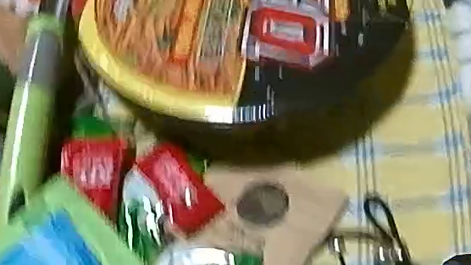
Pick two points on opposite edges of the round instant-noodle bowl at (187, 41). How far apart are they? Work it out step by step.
Actual span ≈ 15.6 cm
Edge pixels: (81, 37), (408, 3)
Span in the image = √((408 - 81)² + (37 - 3)²) = 329 px
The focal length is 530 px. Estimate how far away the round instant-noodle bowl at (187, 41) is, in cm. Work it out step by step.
Depth = focal length × actual span / span in the image = 530 × 15.6 / 329 = 25.1 cm
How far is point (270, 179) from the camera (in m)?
0.239
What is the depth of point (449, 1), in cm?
28.9
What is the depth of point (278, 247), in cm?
22.0
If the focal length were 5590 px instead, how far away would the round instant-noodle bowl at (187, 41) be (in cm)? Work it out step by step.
Depth = focal length × actual span / span in the image = 5590 × 15.6 / 329 = 265.1 cm
